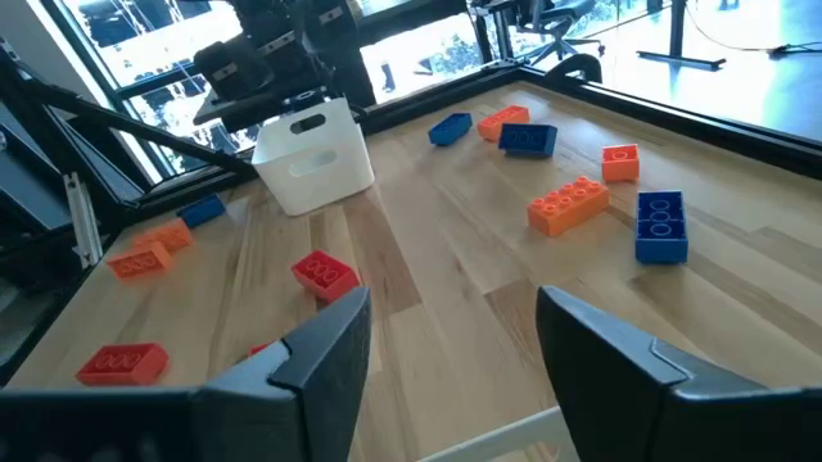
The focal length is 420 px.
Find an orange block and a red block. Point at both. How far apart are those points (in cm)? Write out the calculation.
Orange block: at (574, 203), depth ~ 35.7 cm
Red block: at (126, 365), depth ~ 33.5 cm
Gap in the image plane ~ 39.4 cm
Depth gap = 35.7 - 33.5 = 2.2 cm
Total distance = sqrt(gap in the image plane**2 + depth gap**2) = sqrt(39.4**2 + 2.2**2) = 39.5 cm
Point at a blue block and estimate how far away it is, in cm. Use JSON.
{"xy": [660, 211], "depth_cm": 31.3}
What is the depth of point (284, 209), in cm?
52.6
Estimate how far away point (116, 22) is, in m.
2.94
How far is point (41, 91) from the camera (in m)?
0.56
